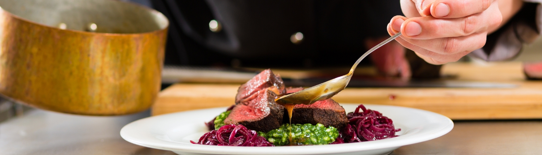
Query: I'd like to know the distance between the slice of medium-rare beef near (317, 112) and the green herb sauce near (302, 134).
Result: Around 2.6cm.
